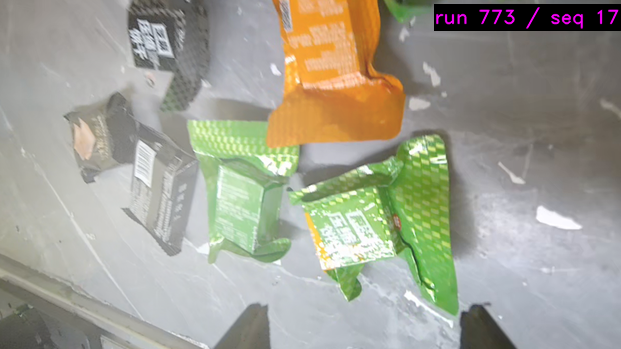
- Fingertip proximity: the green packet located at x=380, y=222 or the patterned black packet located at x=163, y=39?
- the green packet
